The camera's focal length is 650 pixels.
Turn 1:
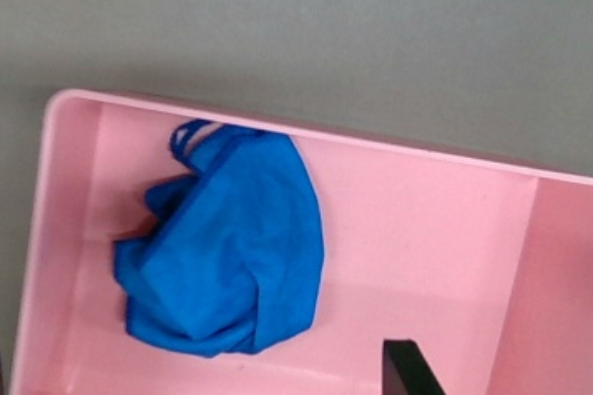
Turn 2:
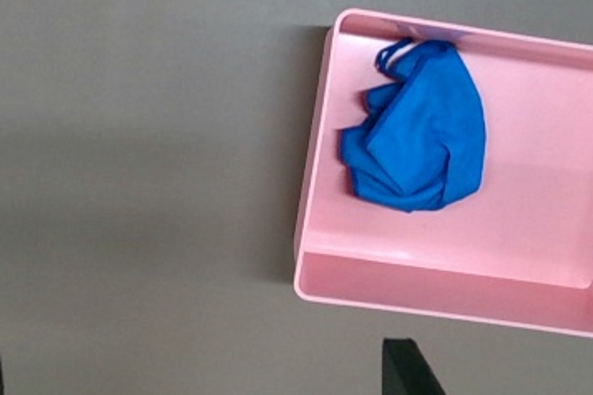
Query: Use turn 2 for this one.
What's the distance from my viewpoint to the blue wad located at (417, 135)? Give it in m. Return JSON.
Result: {"result_m": 0.580}
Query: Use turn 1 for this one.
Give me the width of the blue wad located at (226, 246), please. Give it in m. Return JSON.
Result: {"result_m": 0.113}
